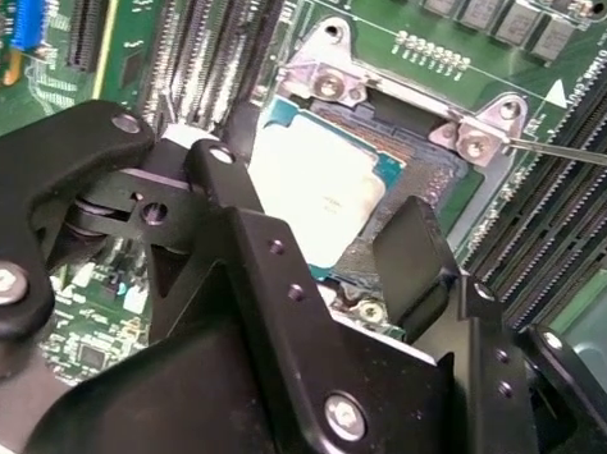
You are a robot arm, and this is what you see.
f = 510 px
Input: From the camera's point of view, is the silvery top plate at (x=313, y=183) more than 10cm away? (yes/no)
Output: Yes
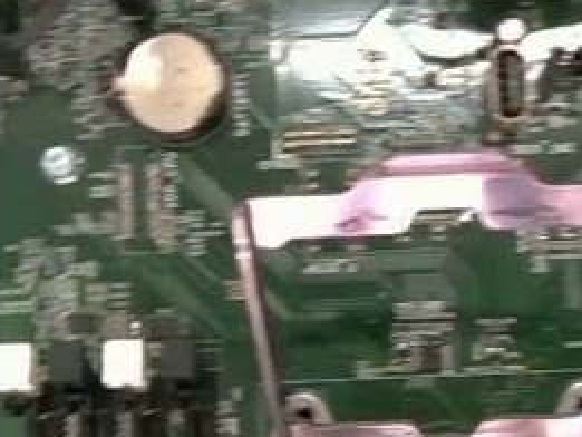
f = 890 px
Input: From the camera's point of view, is point (x=195, y=235) more than 8.6cm away? (yes/no)
Output: Yes
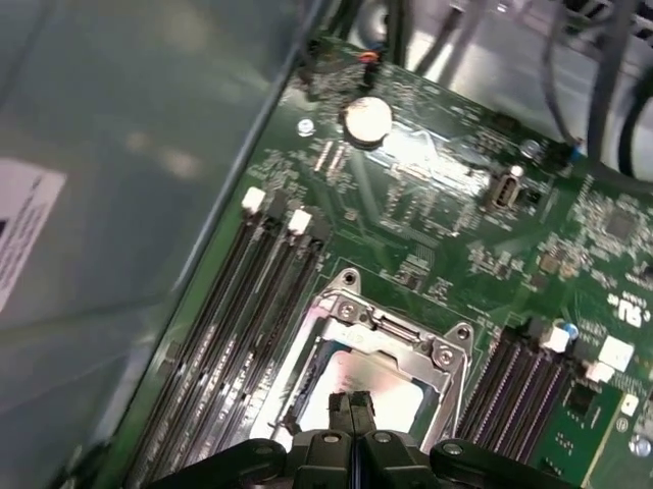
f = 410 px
Input: From the camera's point of view, is the metal-framed socket at (x=352, y=306) more than 10cm away? (yes/no)
Output: Yes
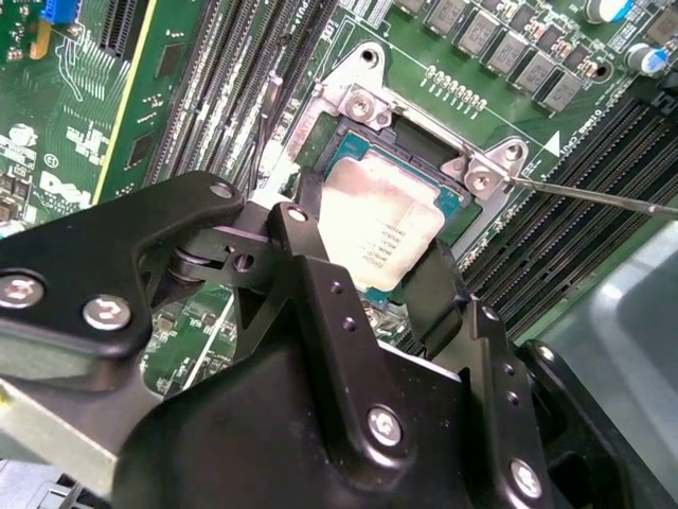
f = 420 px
Input: From the camera's point of view, is the cpu at (x=384, y=225) more than 32cm away? (yes/no)
Output: No
